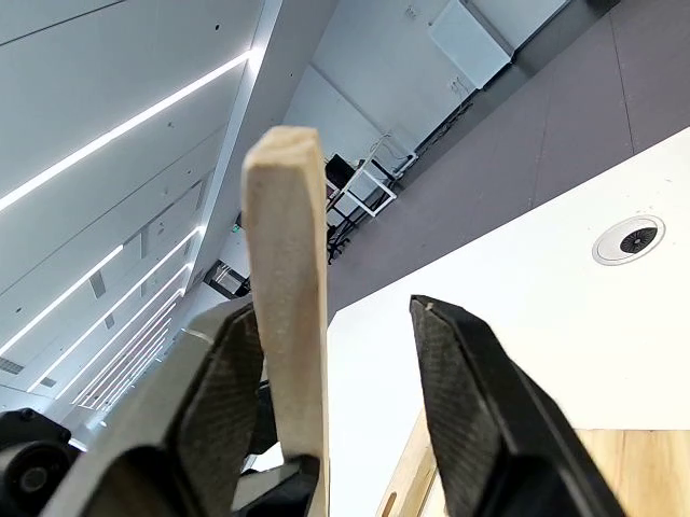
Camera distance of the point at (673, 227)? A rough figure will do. ~267 mm.
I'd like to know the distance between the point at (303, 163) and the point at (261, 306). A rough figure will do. ~31 mm.
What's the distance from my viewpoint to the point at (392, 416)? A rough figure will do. ~401 mm.
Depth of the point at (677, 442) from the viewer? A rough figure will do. ~160 mm.
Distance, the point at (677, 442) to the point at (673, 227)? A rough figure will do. ~194 mm.
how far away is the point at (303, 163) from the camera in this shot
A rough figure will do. ~64 mm.
